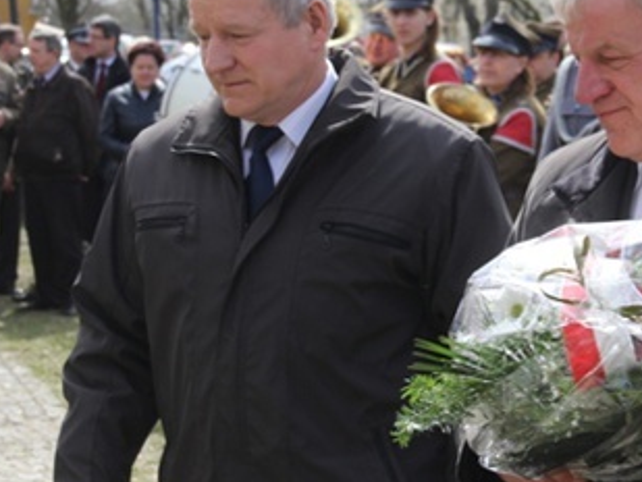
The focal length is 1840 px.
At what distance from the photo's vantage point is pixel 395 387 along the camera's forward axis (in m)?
3.68

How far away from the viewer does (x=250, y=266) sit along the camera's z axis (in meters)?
3.68

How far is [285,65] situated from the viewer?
3721mm

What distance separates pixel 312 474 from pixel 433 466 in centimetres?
27

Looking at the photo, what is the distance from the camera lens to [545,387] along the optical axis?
254 centimetres

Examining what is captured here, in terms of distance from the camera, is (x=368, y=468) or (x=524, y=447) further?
(x=368, y=468)

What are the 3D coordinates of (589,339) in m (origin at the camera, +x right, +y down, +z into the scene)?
(0.36, 0.13, 2.47)

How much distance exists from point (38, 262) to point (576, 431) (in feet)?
42.6

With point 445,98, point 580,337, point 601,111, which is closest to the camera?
point 580,337

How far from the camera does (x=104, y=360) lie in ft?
13.1

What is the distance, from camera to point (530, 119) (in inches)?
354

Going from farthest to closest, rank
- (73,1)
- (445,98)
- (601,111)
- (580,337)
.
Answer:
(73,1)
(445,98)
(601,111)
(580,337)

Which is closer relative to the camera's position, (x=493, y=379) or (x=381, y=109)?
(x=493, y=379)

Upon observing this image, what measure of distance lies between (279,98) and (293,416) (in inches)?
25.7

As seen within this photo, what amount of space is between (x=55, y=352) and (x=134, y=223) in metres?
9.21

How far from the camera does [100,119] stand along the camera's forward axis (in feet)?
51.9

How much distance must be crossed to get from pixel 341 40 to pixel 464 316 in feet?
12.0

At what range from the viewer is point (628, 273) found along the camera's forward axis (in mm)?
2510

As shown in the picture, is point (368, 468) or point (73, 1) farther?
point (73, 1)

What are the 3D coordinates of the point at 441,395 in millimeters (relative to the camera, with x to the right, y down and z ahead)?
(172, 220, 2611)

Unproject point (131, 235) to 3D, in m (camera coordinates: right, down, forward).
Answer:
(-0.41, -0.01, 3.96)

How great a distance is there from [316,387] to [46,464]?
5.95m

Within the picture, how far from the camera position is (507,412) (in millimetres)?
2590
